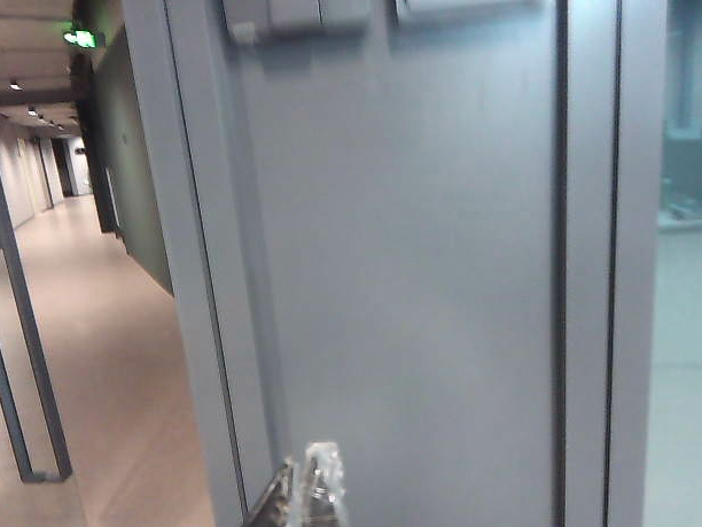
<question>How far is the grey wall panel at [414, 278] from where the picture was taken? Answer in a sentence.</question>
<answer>In this image, the depth of the grey wall panel at [414, 278] is roughly 0.343 meters.</answer>
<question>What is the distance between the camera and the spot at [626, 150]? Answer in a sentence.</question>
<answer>The camera's distance to the spot at [626, 150] comes out to 0.307 meters.</answer>
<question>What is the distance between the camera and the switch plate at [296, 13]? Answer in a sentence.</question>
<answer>Looking through the camera, the switch plate at [296, 13] is about 0.307 meters away.</answer>
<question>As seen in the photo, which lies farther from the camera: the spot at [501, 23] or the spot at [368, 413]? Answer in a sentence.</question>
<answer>Comparing how far the spot at [501, 23] and the spot at [368, 413] are from the camera, the farther is the spot at [368, 413].</answer>
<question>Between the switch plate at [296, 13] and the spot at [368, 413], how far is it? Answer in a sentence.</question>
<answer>The estimated distance from the switch plate at [296, 13] to the spot at [368, 413] is 0.263 meters.</answer>
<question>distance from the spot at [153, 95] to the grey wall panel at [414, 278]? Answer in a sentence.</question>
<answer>The segment joining the spot at [153, 95] and the grey wall panel at [414, 278] has a length of 0.199 meters.</answer>
